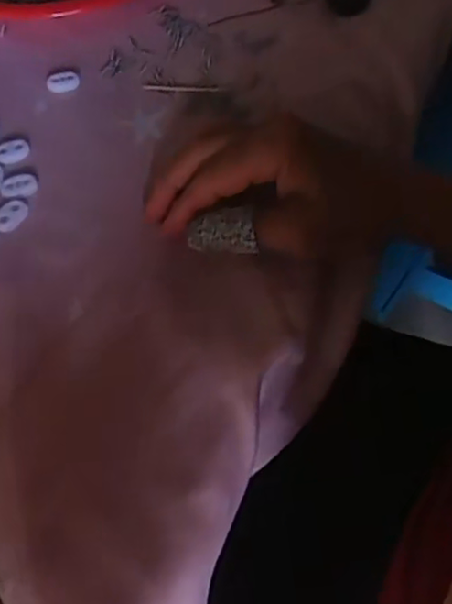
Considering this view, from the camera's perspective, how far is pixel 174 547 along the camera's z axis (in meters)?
0.304

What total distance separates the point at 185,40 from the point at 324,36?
0.339ft

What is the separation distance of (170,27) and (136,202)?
0.160 meters

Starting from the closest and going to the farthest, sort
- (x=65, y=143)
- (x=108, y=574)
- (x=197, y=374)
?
(x=108, y=574), (x=197, y=374), (x=65, y=143)

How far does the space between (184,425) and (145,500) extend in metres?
0.038

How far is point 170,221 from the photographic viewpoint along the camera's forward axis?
365mm

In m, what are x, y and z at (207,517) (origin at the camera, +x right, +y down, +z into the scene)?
(-0.009, 0.098, 0.314)

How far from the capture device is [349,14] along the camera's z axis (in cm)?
47.0

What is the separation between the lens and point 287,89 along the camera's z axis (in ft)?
1.415

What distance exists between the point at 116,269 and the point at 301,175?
4.59 inches

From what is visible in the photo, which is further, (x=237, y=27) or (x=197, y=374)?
(x=237, y=27)

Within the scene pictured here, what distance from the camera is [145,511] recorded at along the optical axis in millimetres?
307

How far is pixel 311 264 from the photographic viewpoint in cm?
36.5

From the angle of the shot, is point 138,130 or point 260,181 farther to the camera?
point 138,130

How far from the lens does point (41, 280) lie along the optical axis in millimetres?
359

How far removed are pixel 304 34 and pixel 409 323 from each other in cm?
44.6

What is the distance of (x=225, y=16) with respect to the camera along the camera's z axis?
0.465 m

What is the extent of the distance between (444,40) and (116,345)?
0.340 m

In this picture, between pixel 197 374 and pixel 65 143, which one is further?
pixel 65 143

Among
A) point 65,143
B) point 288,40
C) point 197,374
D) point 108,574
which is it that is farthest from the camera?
point 288,40

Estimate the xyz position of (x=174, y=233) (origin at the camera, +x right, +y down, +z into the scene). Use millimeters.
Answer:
(-30, -40, 365)

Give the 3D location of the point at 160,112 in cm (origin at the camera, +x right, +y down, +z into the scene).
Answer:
(-4.4, -12.7, 41.6)

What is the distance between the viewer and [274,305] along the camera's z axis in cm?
34.6
